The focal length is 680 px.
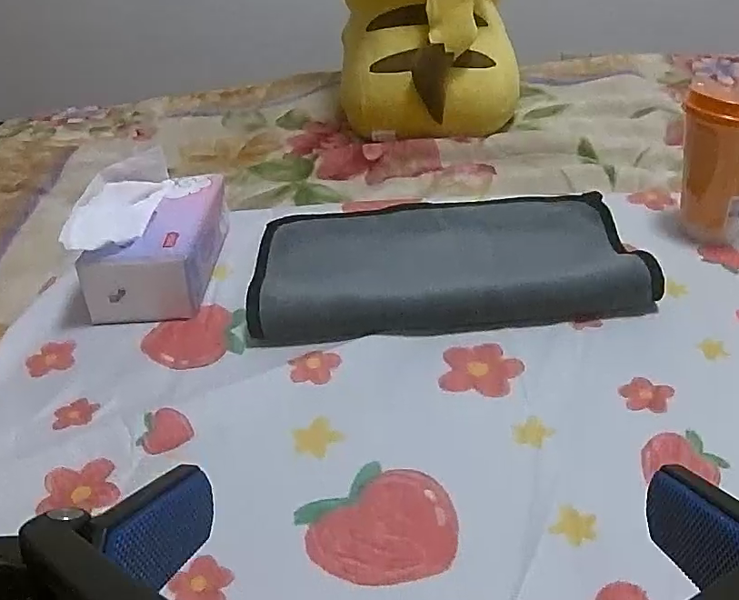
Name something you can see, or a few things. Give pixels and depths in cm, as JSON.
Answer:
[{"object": "folded towel", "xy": [445, 268], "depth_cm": 51.3}, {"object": "sheet", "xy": [520, 414], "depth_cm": 39.3}, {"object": "tissue box", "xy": [154, 257], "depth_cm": 47.9}, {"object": "cup", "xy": [723, 158], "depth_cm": 50.8}]

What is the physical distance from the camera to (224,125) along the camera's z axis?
3.191ft

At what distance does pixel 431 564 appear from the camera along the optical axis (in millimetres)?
307

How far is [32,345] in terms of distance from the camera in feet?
1.60

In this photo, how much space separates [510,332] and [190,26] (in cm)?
159.8

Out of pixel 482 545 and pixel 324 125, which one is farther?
pixel 324 125

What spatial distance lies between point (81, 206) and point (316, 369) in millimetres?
246

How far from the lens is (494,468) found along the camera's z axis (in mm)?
357

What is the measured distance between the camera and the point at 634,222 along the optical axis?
1.963 ft

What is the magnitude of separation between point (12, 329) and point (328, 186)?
385 millimetres

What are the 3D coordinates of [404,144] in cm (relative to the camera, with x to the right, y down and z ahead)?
(4.1, -19.0, 81.0)

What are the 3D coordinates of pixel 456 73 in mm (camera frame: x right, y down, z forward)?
(103, -277, 789)

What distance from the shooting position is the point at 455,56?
76.9 cm

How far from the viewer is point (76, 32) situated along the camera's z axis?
1703 millimetres

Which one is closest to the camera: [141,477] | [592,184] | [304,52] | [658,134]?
[141,477]

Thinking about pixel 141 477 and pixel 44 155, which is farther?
pixel 44 155

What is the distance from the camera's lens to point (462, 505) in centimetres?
33.8

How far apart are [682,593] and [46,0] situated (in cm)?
200.6
